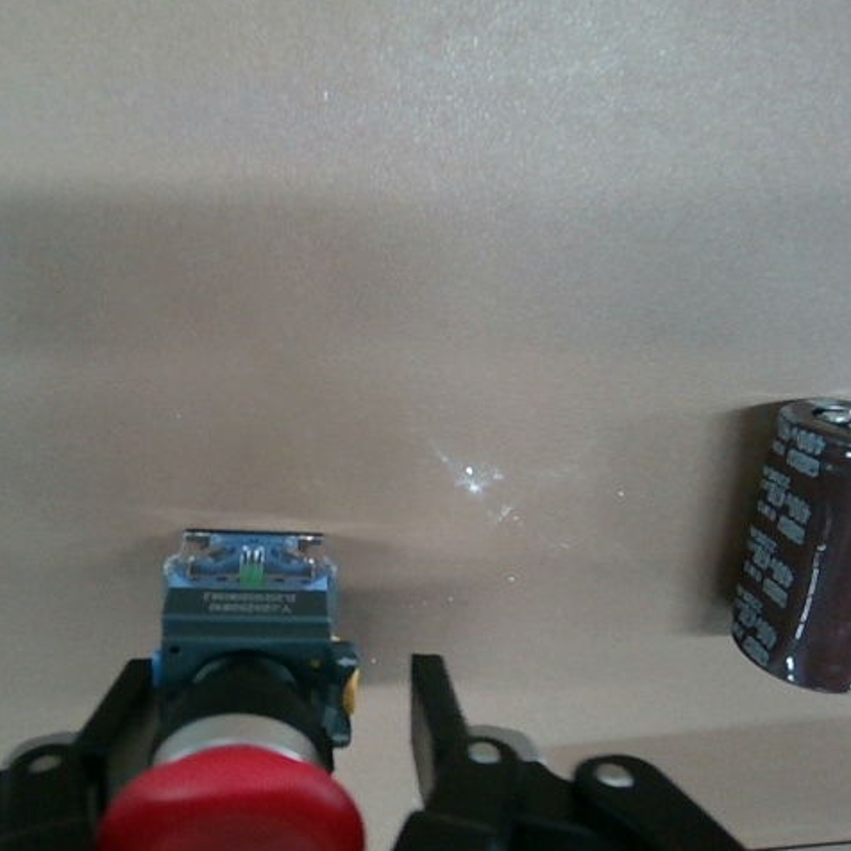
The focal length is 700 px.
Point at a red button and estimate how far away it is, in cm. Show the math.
Position in the image: (233, 801)
Opposite edges: (117, 796), (349, 796)
Size in pixels = 349 - 117 = 232 px
Real size ~ 3.2 cm
Depth = focal length * real size / size in pixels = 700 * 3.2 / 232 = 9.7 cm
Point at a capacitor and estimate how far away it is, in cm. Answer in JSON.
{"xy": [819, 539], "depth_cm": 14.6}
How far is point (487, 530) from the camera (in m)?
0.165
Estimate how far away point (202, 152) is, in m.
0.133
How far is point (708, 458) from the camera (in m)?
0.162
